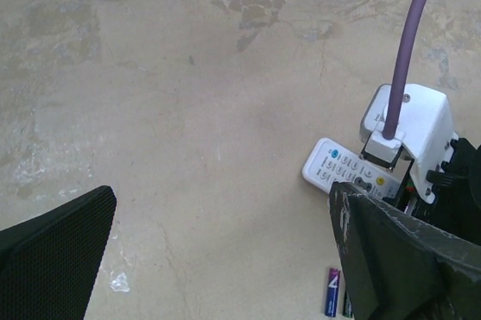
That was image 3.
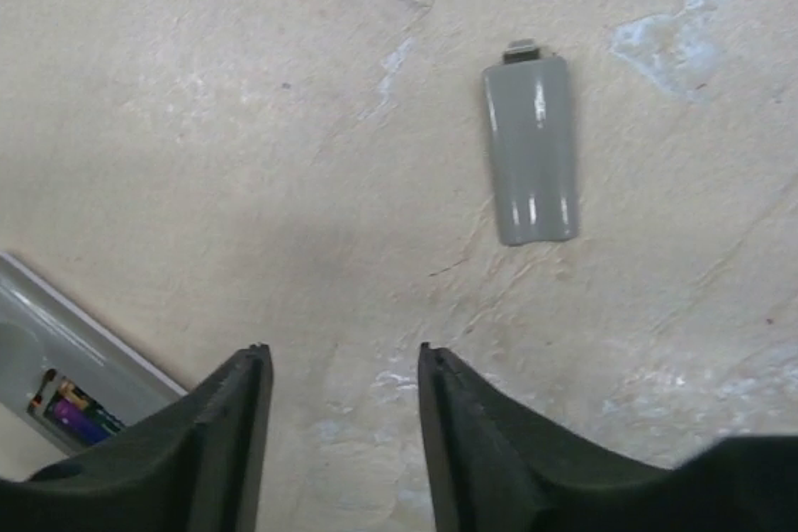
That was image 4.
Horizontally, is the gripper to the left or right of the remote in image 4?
Right
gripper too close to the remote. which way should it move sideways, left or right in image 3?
Left
